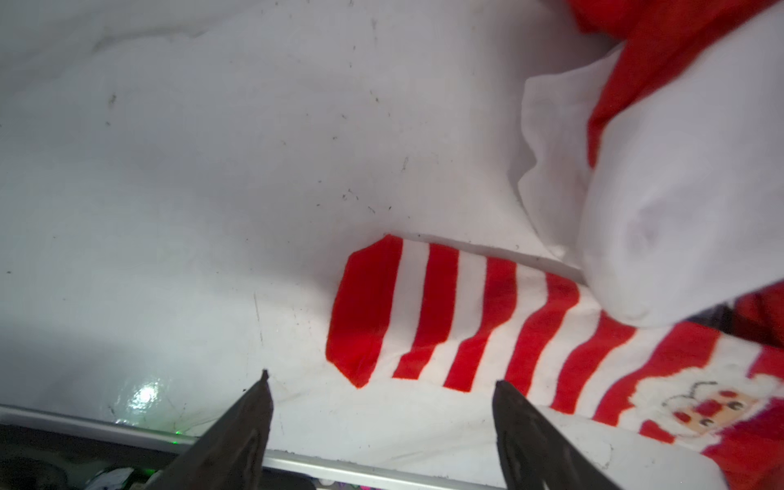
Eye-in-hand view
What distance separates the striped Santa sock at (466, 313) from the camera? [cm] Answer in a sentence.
I'd say 13.3cm.
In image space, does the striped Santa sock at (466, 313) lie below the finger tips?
No.
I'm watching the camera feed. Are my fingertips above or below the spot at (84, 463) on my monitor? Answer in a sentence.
In the image, the fingertips are above the spot at (84, 463).
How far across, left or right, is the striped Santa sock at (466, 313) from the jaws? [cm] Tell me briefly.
Close to 3.9cm to the right.
